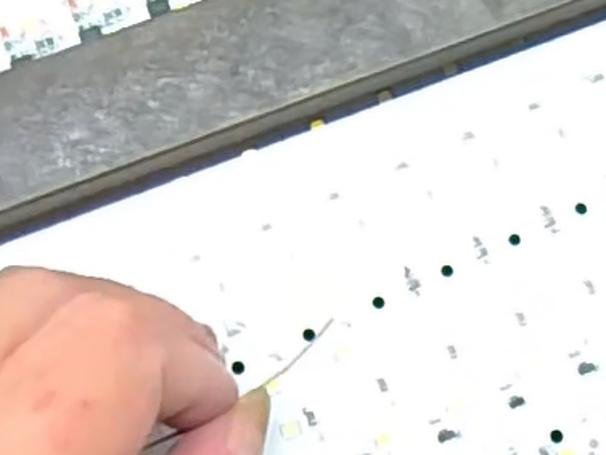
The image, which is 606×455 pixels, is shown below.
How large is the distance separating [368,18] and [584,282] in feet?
0.251

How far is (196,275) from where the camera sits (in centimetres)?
20.5

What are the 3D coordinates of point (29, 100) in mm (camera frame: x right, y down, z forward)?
(-58, -27, 194)

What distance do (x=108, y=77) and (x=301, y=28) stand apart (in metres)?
0.043

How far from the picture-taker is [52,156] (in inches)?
7.59

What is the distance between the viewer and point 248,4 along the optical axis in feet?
0.651

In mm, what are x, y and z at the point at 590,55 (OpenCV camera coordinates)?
(68, -41, 214)

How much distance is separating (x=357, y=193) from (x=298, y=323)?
0.033 metres

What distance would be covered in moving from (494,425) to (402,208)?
0.052 m

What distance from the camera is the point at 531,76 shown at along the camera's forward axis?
213 millimetres

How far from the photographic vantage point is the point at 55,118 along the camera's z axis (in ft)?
0.636

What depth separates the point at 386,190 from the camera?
208 mm

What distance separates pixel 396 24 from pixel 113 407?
0.111 metres

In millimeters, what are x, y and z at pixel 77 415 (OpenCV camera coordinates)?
(-30, 25, 122)

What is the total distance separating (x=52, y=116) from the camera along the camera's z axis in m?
0.194

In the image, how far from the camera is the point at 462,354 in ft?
0.662

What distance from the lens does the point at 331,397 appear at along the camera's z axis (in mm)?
200

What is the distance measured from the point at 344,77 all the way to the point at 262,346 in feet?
0.204
